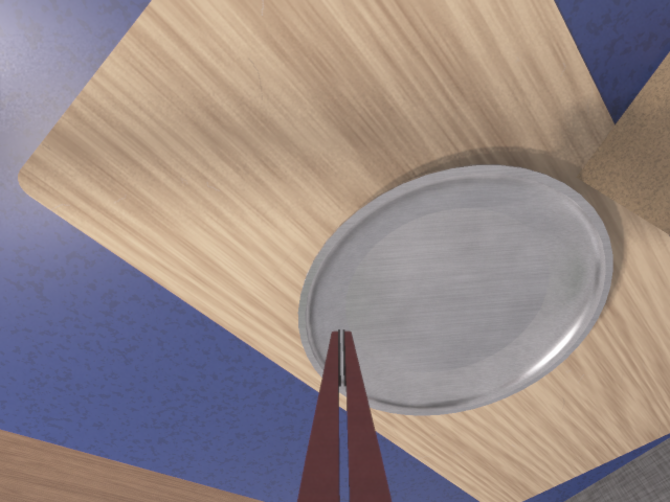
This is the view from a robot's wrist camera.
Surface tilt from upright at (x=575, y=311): 61°
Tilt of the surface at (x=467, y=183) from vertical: 66°
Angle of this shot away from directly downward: 32°
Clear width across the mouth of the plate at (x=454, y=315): 0.20 m
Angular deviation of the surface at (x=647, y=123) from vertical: 0°
